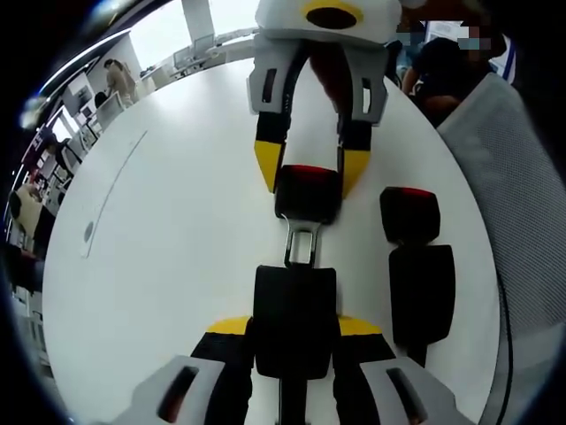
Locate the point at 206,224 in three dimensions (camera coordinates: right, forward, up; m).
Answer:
(-0.081, 0.167, 0.002)

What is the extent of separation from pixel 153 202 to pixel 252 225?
141 mm

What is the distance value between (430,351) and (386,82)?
0.515 meters

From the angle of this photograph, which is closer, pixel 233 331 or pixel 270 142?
pixel 233 331

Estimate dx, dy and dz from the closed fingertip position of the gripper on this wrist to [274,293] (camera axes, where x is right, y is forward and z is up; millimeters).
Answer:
(-14, -10, 19)

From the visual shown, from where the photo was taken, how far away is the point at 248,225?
16.4cm

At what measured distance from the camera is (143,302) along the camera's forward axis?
0.443 feet

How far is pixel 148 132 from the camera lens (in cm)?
27.4

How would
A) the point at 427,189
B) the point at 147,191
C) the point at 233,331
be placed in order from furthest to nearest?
the point at 147,191
the point at 427,189
the point at 233,331

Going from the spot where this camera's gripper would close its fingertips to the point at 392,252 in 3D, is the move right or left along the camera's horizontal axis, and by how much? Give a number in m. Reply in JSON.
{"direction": "right", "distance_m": 0.073}

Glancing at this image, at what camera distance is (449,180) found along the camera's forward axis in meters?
0.177

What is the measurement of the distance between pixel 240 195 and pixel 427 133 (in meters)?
0.300

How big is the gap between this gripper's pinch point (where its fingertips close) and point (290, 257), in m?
0.048

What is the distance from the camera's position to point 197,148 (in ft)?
0.718

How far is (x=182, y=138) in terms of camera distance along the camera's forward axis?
23.6 cm

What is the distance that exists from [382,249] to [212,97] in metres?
0.405

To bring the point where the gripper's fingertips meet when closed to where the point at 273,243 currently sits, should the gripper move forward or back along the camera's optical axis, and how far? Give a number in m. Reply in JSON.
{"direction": "forward", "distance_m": 0.040}

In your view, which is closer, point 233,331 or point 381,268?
point 233,331

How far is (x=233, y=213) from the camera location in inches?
6.68

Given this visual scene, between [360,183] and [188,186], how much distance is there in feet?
0.616

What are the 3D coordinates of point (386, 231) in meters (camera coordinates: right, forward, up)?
(0.080, 0.143, -0.004)

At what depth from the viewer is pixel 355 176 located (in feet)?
0.491

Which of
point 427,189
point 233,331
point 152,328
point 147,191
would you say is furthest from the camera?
point 147,191

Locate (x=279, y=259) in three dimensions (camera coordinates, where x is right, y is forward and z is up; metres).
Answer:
(-0.009, 0.149, -0.027)

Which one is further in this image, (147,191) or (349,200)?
(147,191)

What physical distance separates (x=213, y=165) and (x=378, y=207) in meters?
0.187

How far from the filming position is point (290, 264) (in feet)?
0.472
